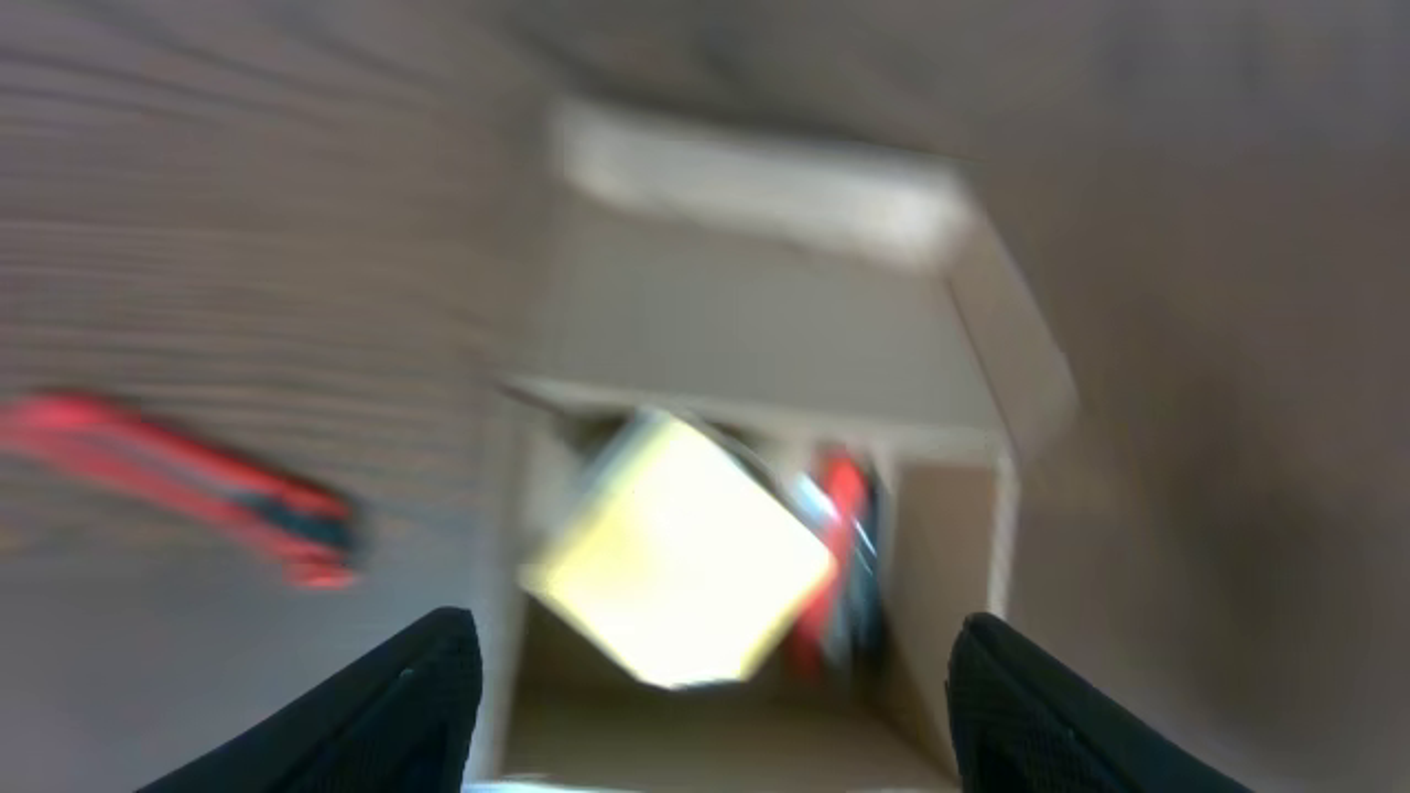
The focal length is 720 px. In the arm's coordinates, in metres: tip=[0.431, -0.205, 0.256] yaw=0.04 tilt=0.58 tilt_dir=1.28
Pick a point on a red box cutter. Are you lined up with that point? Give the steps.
Red box cutter: pixel (71, 428)
Going straight down, the gripper lands at: (611, 532)
Error right in the image ≈ -0.230 m
Error up in the image ≈ 0.038 m
Image right, in the arm's axes = (cos(yaw), sin(yaw)) = (cos(0.04), sin(0.04)) = (0.999, 0.040)
Image up, in the arm's axes = (-sin(yaw), cos(yaw)) = (-0.040, 0.999)
Move = error right × image right + error up × image up = -0.230 × (0.999, 0.040) + 0.038 × (-0.040, 0.999) = (-0.231, 0.029) m
Target = tip + move = (0.431, -0.205) + (-0.231, 0.029) = (0.200, -0.176) m
Length of the move = √((-0.231)² + 0.029²) = 0.233 m
Lined up (within 0.02 m)? 0.233 ≥ 0.02, so no
